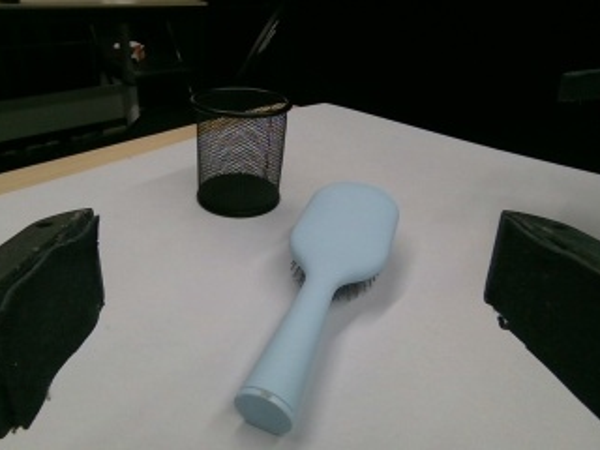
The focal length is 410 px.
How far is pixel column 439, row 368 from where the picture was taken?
Around 25.2 centimeters.
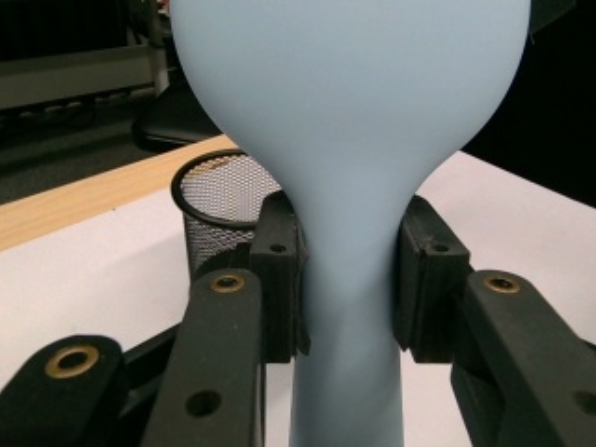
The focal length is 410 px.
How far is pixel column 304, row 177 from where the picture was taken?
Around 8.7 centimeters.
